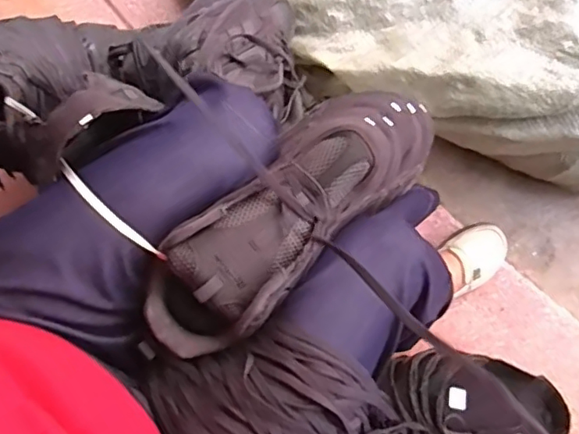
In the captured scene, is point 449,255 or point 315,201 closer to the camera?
point 315,201

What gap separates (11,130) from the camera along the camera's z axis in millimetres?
605

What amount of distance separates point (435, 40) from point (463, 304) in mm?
420

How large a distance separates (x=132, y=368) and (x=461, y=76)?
1.712ft

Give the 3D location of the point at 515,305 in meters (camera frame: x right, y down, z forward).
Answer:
(0.369, 0.145, 0.923)

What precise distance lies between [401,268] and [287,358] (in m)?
0.120

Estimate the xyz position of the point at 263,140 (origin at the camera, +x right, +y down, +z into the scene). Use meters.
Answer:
(-0.022, -0.065, 0.487)

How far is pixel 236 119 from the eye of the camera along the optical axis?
0.465 metres

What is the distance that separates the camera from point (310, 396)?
426 millimetres

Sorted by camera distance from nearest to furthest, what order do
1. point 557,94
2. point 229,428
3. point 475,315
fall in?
point 229,428 < point 557,94 < point 475,315

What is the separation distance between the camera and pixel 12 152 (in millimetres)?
633

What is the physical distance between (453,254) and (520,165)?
0.185 m

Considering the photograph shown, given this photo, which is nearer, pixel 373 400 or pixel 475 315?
pixel 373 400

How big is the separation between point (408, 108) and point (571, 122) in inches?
11.49

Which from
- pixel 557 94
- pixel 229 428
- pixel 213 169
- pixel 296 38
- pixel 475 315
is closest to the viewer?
pixel 229 428

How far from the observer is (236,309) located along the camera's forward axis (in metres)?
0.444

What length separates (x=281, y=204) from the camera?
17.78 inches

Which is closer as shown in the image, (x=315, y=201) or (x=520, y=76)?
(x=315, y=201)

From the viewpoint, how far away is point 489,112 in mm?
725

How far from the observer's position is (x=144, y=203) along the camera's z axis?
1.475 feet

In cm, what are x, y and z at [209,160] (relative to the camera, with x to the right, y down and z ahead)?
(-6.5, -4.6, 45.7)

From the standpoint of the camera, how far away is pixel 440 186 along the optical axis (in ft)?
3.122

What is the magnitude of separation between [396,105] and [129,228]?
27.6 centimetres
